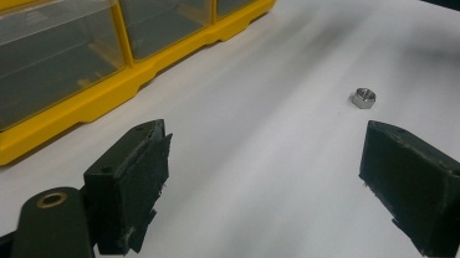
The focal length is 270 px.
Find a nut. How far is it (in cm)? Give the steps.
Location: (363, 97)
Opposite edges: (356, 91), (372, 105)
Apparent size = sqrt((372 - 356)^2 + (105 - 91)^2) = 21 px
Physical size ≈ 2.2 cm
Distance from the camera = focal length * physical size / apparent size = 270 * 2.2 / 21 = 28.3 cm
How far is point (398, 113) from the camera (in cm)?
29.0
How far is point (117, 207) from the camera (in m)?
0.067
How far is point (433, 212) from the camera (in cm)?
6.6
